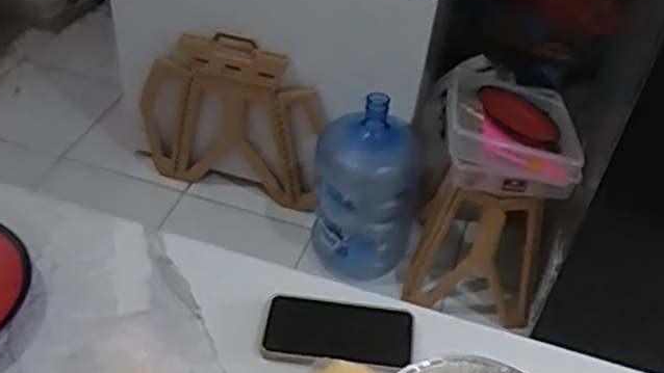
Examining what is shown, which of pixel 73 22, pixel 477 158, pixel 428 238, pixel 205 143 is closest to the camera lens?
pixel 477 158

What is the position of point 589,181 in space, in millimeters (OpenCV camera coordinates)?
(531, -8, 1463)

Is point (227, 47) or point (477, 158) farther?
point (227, 47)

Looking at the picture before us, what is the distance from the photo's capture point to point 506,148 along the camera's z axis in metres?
1.575

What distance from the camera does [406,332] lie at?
71.1 centimetres

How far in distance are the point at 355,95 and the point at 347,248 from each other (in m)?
0.392

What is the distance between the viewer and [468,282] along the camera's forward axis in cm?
182.8

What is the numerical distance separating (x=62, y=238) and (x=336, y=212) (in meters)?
1.051

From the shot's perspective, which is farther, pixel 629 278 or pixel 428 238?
pixel 428 238

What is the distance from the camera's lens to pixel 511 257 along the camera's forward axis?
174.8 cm

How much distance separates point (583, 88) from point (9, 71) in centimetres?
187.4

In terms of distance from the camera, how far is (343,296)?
0.749 metres

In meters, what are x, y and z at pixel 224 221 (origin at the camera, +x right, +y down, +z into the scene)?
(-0.311, 0.107, 2.066)

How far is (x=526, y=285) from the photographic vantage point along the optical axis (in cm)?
174.1

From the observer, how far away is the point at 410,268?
1854 mm

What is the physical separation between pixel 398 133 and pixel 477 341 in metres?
1.045

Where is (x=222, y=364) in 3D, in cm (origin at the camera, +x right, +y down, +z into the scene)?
(-10.6, 17.2, 67.2)

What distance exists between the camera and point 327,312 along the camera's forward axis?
2.387 ft

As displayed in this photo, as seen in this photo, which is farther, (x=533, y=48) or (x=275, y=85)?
(x=533, y=48)

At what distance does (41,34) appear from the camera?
2.582 meters

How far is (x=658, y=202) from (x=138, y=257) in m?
1.130

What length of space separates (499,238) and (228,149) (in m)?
0.798

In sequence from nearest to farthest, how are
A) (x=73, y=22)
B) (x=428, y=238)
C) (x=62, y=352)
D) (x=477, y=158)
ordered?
(x=62, y=352) < (x=477, y=158) < (x=428, y=238) < (x=73, y=22)
